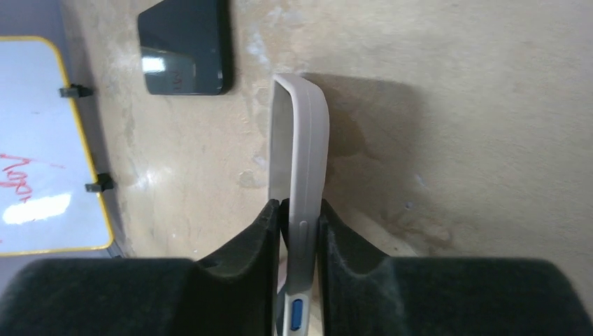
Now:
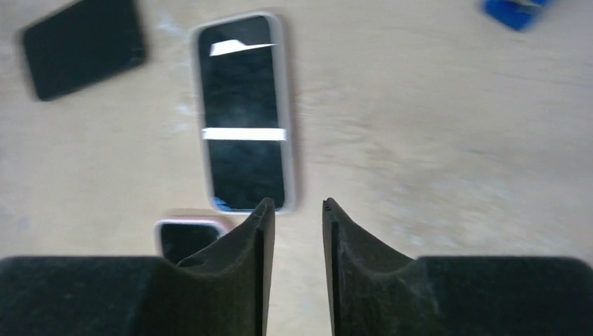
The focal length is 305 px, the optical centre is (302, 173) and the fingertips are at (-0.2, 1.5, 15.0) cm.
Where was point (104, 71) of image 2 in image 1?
[194, 87]
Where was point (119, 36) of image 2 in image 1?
[207, 52]
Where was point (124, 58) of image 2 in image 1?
[212, 83]
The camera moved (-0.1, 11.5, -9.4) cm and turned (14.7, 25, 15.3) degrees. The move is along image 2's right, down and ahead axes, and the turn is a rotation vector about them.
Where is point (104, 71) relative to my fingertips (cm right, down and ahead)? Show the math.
In image 1: (194, 87)
Lens distortion: small
With the camera's turn undone = (194, 87) rotated by (-14.7, -25, -15.3) degrees = (-5, 215)
Parallax in y = 215 - 71 = 144 px
Pixels from centre = 215 - 173 = 42 px
Depth = (focal length * move down - pixels from centre * move ahead) / parallax = (305 * 11.5 - 42 * (-9.4)) / 144 = (3507.5 - (-394.8)) / 144 = 3902.3 / 144 = 27.1 cm
Right of the camera ~ -17.8 cm
Down from the camera ~ -9.1 cm
Offset = (right, down, depth) - fingertips = (-17.8, -9.1, 27.1) - (-0.2, 1.5, 15.0) = (-17.6, -10.6, 12.1) cm
Between the fingers? no
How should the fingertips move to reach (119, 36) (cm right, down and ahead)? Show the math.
In image 1: (207, 52)
Lens distortion: small
With the camera's turn undone = (207, 52) rotated by (-14.7, -25, -15.3) degrees = (11, 170)
Parallax in y = 170 - 36 = 134 px
Pixels from centre = 170 - 173 = -3 px
Depth = (focal length * move down - pixels from centre * move ahead) / parallax = (305 * 11.5 - (-3) * (-9.4)) / 134 = (3507.5 - 28.2) / 134 = 3479.3 / 134 = 26.0 cm
Right of the camera ~ -15.9 cm
Down from the camera ~ -11.8 cm
Offset = (right, down, depth) - fingertips = (-15.9, -11.8, 26.0) - (-0.2, 1.5, 15.0) = (-15.7, -13.3, 11.0) cm
Between the fingers? no
